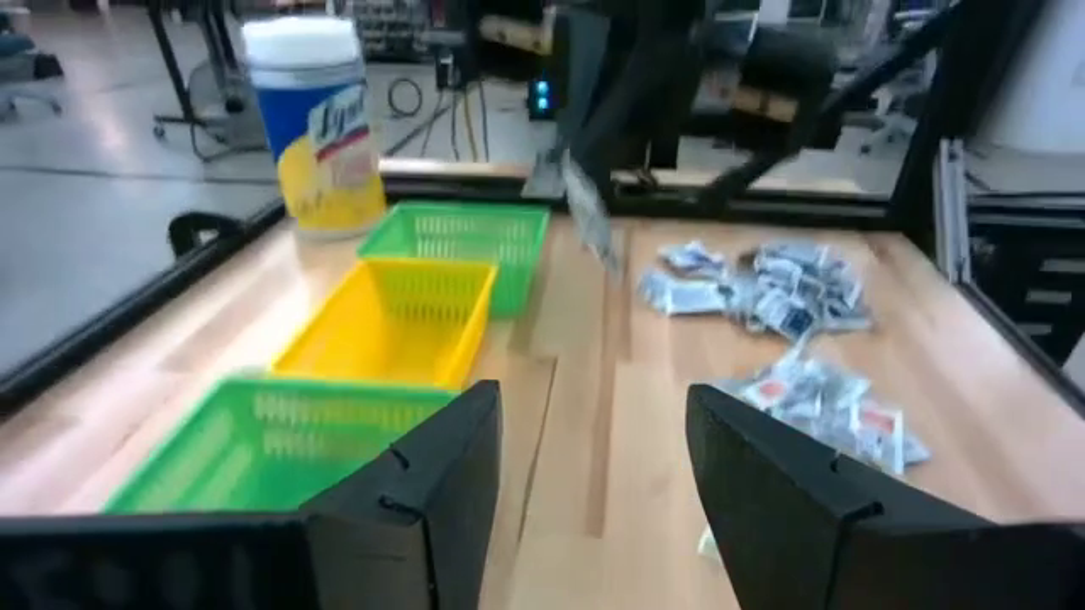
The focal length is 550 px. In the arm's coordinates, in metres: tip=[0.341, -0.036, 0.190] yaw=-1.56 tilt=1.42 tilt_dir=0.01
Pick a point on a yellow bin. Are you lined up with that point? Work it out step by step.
Yellow bin: at (394, 331)
Spot straight below the gripper: below the picture
Gap right in the picture ≈ -0.133 m
Gap up in the picture ≈ 0.302 m
Picture right, in the arm's axes = (cos(yaw), sin(yaw)) = (cos(-1.56), sin(-1.56)) = (0.011, -1.000)
Picture up, in the arm's axes = (-sin(yaw), cos(yaw)) = (1.000, 0.011)
Move = gap right × picture right + gap up × picture up = -0.133 × (0.011, -1.000) + 0.302 × (1.000, 0.011) = (0.301, 0.136) m
Goal = tip + move = (0.341, -0.036) + (0.301, 0.136) = (0.642, 0.100) m
Length of the move = √(0.301² + 0.136²) = 0.330 m
Lined up (within 0.02 m)? 0.330 ≥ 0.02, so no
